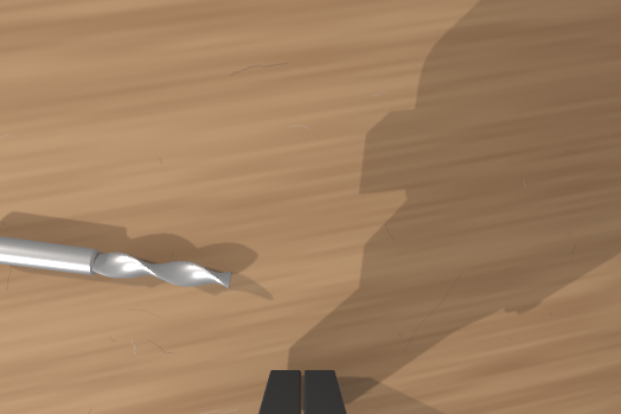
Work out where to send the fingers, relative to themselves, to reach the drill bit.
left: 5.9 cm, up: 4.7 cm and back: 0.4 cm
For alignment with the spot at pixel x=379, y=293, how should the TCP move across and up or down in its own frame?
right: 2.5 cm and up: 3.2 cm
Could you tell me the side and height adjustment to line the gripper up with the spot at pixel x=309, y=253?
right: 0.2 cm and up: 4.6 cm
What is the remaining forward travel for the fingers to reach the spot at pixel x=309, y=253?
1.0 cm
From the fingertips, how far forward (along the gripper axis) is the spot at pixel x=379, y=293?
1.1 cm
